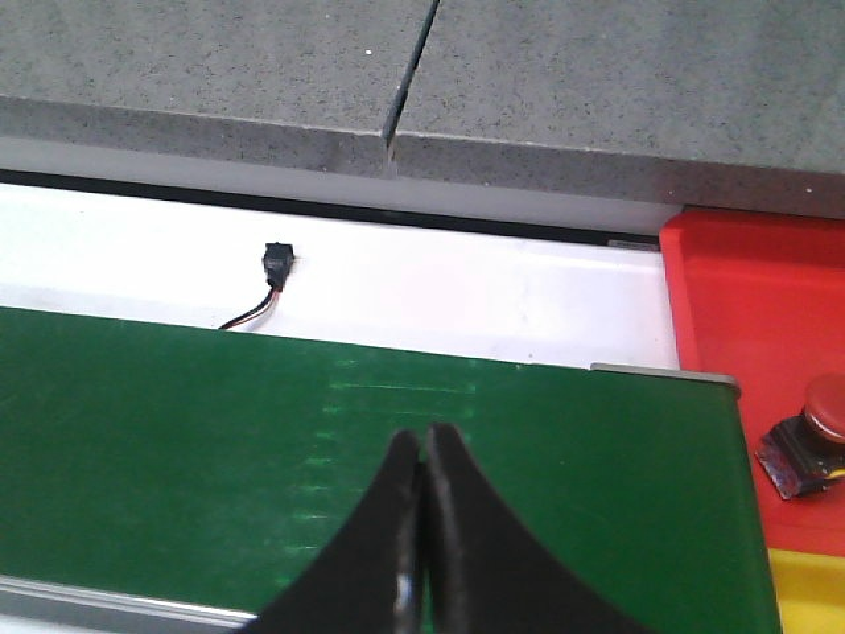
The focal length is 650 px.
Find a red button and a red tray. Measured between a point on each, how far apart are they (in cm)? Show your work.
Red button: pixel (825, 390), depth ≈ 34.2 cm
Red tray: pixel (755, 280), depth ≈ 49.7 cm
Gap across the image ≈ 7.6 cm
Depth gap = 49.7 - 34.2 = 15.5 cm
Total distance = sqrt(gap across the image^2 + depth gap^2) = sqrt(7.6^2 + 15.5^2) = 17.3 cm
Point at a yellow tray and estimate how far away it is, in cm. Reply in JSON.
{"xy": [808, 580], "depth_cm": 33.5}
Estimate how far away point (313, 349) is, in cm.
36.9
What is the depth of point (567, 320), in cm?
47.2
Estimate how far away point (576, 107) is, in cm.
48.5
